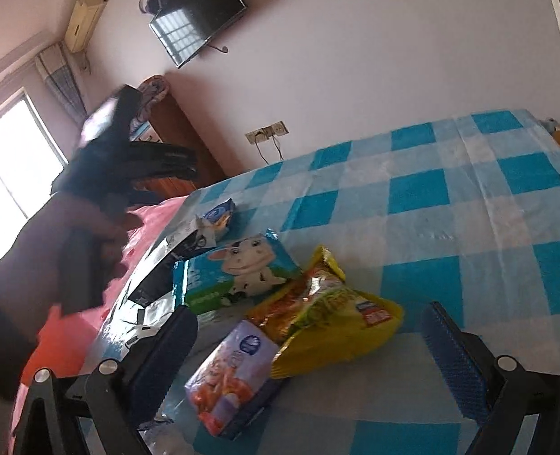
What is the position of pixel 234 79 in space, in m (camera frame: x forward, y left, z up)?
(1.538, 0.301, 0.907)

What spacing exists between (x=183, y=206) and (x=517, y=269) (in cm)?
51.0

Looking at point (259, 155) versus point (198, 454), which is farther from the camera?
point (259, 155)

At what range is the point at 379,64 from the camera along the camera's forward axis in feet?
3.519

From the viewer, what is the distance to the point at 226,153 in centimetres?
209.8

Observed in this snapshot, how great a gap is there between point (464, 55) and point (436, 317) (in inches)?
50.25

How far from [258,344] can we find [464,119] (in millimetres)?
338

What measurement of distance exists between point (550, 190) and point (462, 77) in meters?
1.142

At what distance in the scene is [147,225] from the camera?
99.3 centimetres

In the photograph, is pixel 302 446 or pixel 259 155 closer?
pixel 302 446

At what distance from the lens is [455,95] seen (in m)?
0.977

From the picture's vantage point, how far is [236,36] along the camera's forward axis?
1296 millimetres

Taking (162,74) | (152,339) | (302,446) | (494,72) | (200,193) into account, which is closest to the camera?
(152,339)

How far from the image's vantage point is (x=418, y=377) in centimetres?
12.1

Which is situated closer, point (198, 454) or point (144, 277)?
point (198, 454)

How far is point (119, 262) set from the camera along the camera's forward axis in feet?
0.686

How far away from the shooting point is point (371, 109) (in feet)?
4.170

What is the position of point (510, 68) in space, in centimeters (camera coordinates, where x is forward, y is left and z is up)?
(72.5, -95.2, 69.6)

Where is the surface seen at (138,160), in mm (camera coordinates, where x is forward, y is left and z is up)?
(223, 128, 59)

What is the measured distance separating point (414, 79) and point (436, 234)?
1.199 meters

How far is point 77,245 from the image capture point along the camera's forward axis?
0.172 metres

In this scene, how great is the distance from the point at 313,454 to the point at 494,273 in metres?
0.155

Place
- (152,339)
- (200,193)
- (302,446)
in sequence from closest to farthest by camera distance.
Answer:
(152,339), (302,446), (200,193)
